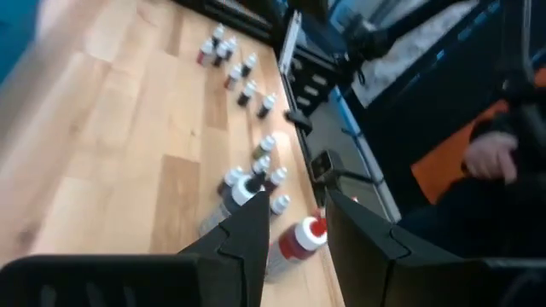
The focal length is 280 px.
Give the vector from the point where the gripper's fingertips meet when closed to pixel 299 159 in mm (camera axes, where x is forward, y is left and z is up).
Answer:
(372, -33, 12)

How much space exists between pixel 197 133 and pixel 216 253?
0.353 m

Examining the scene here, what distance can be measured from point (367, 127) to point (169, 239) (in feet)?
8.335

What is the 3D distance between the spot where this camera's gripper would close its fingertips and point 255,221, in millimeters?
35

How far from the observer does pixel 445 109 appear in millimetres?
1980

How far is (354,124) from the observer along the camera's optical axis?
2719 millimetres

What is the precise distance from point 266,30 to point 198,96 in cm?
37.6

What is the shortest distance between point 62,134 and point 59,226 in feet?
0.350

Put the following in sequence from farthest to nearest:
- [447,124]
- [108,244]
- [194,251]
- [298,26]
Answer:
[447,124] → [298,26] → [108,244] → [194,251]

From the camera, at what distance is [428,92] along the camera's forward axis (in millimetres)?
2124

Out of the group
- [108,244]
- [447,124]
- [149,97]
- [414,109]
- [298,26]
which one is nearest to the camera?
[108,244]

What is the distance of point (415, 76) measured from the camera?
226.2 centimetres

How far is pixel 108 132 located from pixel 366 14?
9.357 ft

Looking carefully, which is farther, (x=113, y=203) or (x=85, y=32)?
(x=85, y=32)

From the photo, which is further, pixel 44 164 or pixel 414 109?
pixel 414 109

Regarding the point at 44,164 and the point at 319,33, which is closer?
the point at 44,164

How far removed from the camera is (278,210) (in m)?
0.340

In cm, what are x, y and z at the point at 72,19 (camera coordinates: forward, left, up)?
(40.9, 30.2, 20.5)

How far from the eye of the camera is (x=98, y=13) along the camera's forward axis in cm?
44.8

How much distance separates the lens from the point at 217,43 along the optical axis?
56.2 cm

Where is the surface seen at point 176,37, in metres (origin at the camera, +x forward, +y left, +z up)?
(0.521, 0.187, 0.224)

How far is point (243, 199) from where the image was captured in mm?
245

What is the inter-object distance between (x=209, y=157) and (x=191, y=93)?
129 millimetres

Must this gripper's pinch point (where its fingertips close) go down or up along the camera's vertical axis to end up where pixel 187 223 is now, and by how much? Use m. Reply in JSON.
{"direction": "down", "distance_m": 0.055}

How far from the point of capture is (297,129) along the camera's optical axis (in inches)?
21.30

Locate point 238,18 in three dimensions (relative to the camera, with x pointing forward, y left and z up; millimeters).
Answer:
(691, 91, 346)

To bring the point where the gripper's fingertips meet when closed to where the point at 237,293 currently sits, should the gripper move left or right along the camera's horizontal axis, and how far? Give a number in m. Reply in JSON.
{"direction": "left", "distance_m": 0.018}
